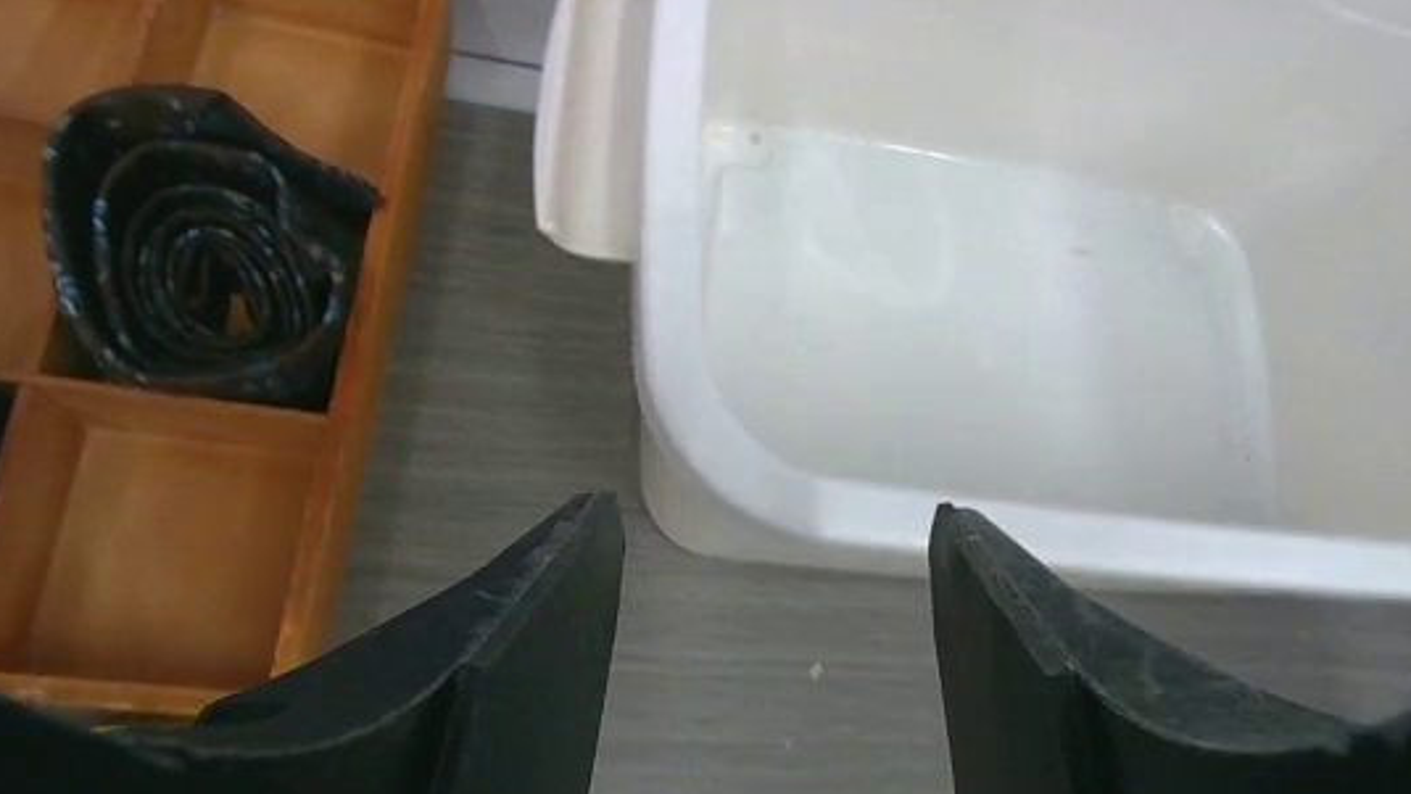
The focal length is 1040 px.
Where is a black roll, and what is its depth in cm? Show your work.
Position in the image: (193, 241)
Edges: (168, 392), (228, 95)
Apparent span = sqrt((228 - 168)^2 + (392 - 95)^2) = 303 px
True span ≈ 8.9 cm
Distance from the camera = focal length * true span / apparent span = 1040 * 8.9 / 303 = 30.5 cm
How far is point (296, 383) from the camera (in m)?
0.312
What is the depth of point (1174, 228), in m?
0.489
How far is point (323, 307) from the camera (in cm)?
32.3
